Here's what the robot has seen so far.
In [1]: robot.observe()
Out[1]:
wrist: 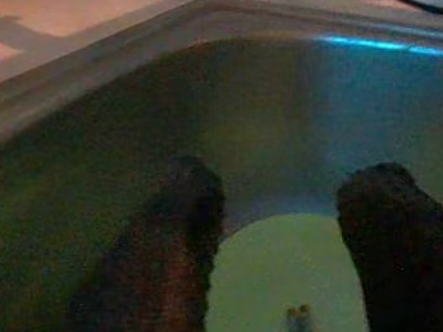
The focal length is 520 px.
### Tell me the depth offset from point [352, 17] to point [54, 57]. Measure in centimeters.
About -5.8 centimeters

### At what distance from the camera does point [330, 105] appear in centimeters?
About 36.1 centimeters

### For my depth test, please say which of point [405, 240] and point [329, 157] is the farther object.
Point [329, 157]

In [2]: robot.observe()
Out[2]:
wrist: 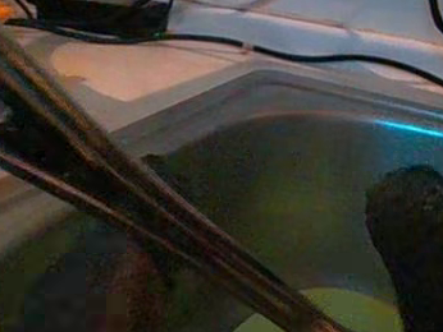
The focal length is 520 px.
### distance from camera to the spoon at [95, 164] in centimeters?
About 7.9 centimeters

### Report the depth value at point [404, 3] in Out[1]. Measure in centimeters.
About 38.6 centimeters

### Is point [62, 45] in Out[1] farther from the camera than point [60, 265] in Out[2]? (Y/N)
Y

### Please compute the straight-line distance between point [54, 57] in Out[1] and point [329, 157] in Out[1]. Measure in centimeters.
About 20.2 centimeters

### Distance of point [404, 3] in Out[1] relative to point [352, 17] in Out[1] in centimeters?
About 5.8 centimeters

